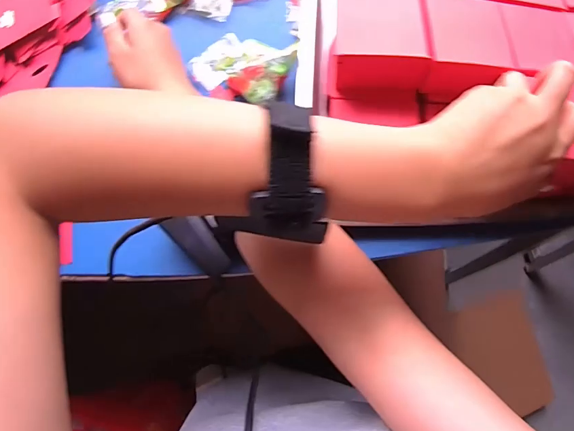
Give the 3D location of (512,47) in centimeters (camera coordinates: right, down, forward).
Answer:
(16.8, -12.1, 26.2)

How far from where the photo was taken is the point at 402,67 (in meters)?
0.28

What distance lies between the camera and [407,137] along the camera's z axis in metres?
0.20

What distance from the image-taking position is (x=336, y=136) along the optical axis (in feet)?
0.63

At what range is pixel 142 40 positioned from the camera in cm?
32.0

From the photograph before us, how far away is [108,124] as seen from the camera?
0.543 feet

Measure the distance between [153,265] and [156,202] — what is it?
160mm

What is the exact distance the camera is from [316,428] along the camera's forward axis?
0.873 ft

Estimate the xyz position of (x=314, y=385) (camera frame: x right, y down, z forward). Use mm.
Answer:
(24, 180, 417)

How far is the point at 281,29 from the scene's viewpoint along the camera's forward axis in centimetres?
38.9

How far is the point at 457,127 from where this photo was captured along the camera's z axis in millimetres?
203

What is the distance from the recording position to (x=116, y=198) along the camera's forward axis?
17.5cm

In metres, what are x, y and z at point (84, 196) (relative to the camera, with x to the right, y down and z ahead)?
(-0.090, -0.005, 0.172)
